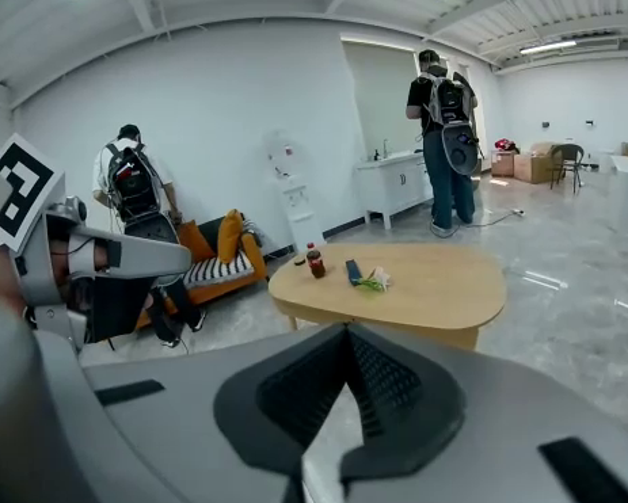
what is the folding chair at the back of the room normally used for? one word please sitting
in the picture how much farther away the spot at pixel (206, 220) is than the spot at pixel (490, 309)
[feet] Use a full sentence. The spot at pixel (206, 220) is more remote from the camera than the spot at pixel (490, 309) by 5.2 ft.
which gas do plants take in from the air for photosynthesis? carbon dioxide
hey which is further back, the spot at pixel (293, 107) or the table at (422, 284)
Use a full sentence. Depth comparison of the spot at pixel (293, 107) and the table at (422, 284): the farther is the spot at pixel (293, 107).
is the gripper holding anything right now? no, its jaws are empty and not touching anything.
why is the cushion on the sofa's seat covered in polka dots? it isn't polka-dotted, it has black and white stripes.
